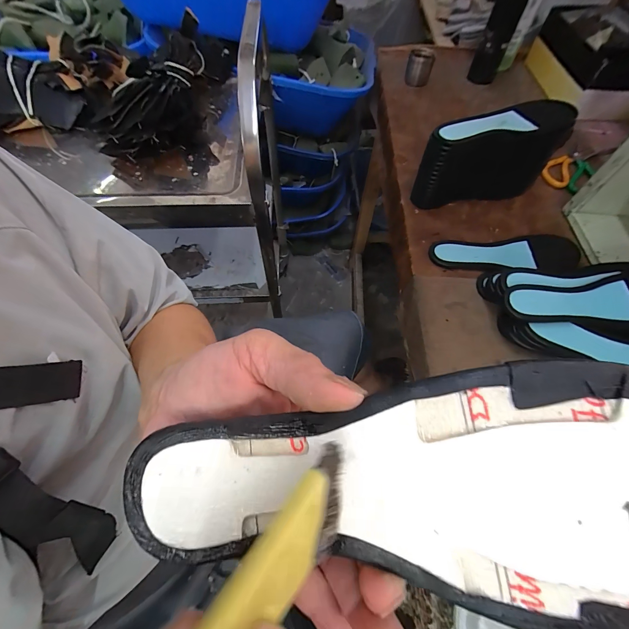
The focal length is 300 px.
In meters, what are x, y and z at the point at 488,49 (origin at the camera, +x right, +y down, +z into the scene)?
(0.409, -0.624, 0.696)

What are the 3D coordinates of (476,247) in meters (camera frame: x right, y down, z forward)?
(0.263, -0.110, 0.481)

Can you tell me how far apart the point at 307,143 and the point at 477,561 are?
3.500ft

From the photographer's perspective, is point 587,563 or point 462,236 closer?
point 587,563

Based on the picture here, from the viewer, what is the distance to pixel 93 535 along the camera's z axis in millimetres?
209

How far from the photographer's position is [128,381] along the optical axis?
24.7cm

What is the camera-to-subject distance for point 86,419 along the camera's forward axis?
8.60 inches

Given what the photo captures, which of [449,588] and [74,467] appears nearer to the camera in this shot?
[449,588]

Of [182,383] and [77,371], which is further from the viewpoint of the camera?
[77,371]

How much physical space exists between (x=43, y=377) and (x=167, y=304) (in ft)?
0.451

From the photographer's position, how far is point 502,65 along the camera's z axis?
73.7 cm

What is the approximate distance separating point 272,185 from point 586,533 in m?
1.026

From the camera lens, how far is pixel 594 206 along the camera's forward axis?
0.504 meters

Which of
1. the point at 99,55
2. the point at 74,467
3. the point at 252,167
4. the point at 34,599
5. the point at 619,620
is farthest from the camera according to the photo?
the point at 99,55

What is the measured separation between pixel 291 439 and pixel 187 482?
0.049m

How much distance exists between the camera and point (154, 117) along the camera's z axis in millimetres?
512

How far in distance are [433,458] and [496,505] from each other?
22 mm

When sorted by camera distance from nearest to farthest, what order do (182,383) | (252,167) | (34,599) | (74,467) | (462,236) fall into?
(182,383) → (34,599) → (74,467) → (252,167) → (462,236)

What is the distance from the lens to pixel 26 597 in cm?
16.9

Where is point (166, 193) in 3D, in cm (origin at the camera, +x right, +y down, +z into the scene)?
(-25.4, -20.7, 50.8)

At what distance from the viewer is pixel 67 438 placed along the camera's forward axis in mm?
207

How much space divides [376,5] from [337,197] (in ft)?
3.217

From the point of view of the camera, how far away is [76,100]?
585mm
